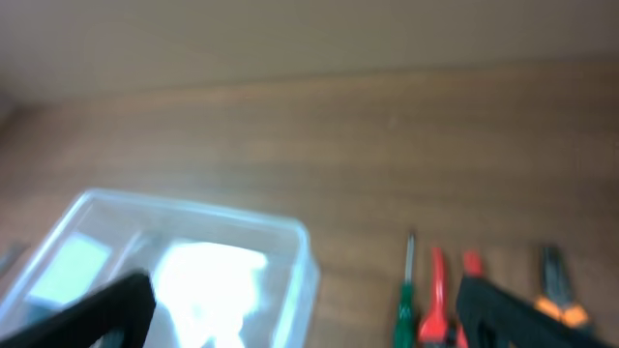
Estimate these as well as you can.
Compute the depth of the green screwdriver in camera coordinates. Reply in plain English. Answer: Estimated at 317 mm.
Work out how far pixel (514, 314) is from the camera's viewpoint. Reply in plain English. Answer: The depth is 70 mm.
